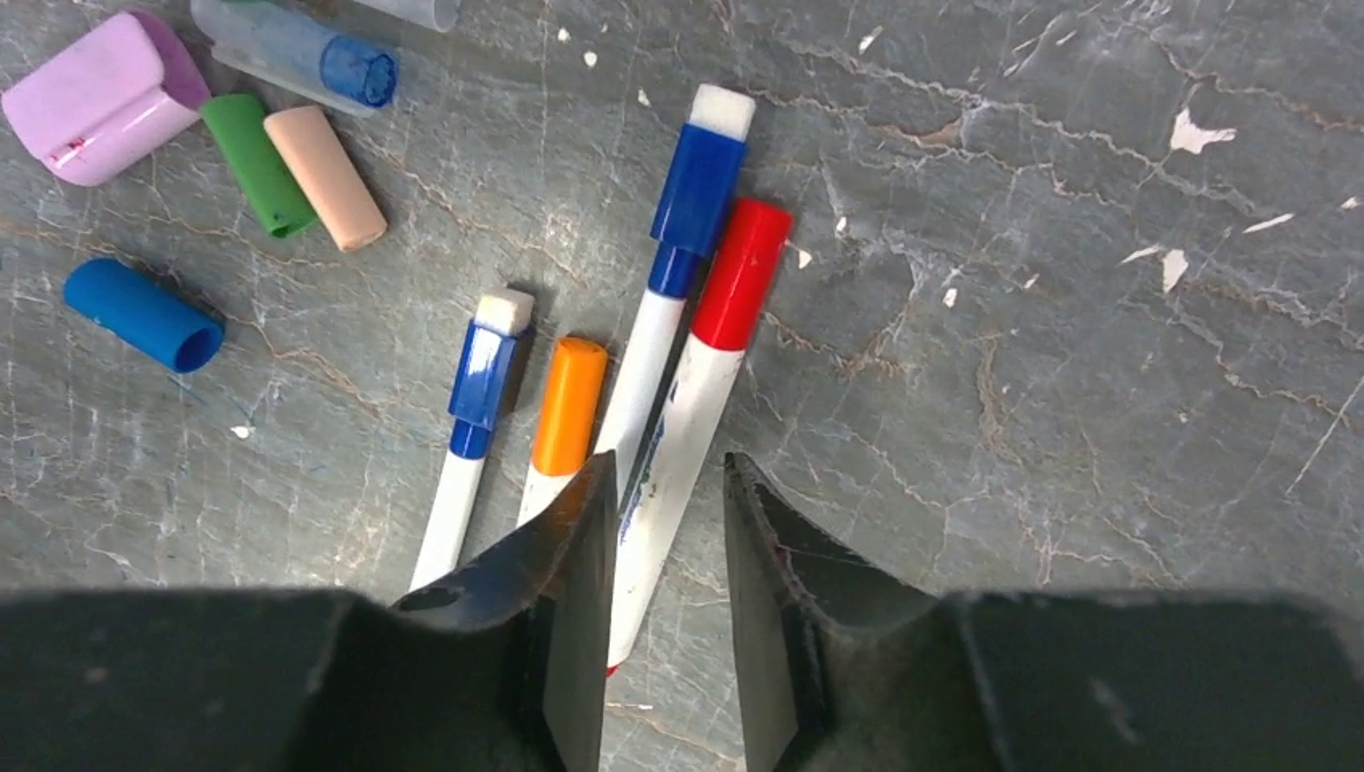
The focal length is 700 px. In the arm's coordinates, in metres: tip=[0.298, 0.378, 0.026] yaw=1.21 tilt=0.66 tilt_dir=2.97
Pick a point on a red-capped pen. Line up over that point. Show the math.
Red-capped pen: at (694, 402)
Going straight down, the gripper lands at: (676, 454)
Error right in the image ≈ 0.005 m
Error up in the image ≈ 0.013 m
Image right, in the arm's axes = (cos(yaw), sin(yaw)) = (cos(1.21), sin(1.21)) = (0.353, 0.936)
Image up, in the arm's axes = (-sin(yaw), cos(yaw)) = (-0.936, 0.353)
Move = error right × image right + error up × image up = 0.005 × (0.353, 0.936) + 0.013 × (-0.936, 0.353) = (-0.010, 0.009) m
New position = tip + move = (0.298, 0.378) + (-0.010, 0.009) = (0.288, 0.387) m
Length of the move = √((-0.010)² + 0.009²) = 0.013 m
Lined up to begin with (within 0.02 m)? 0.013 < 0.02, so yes
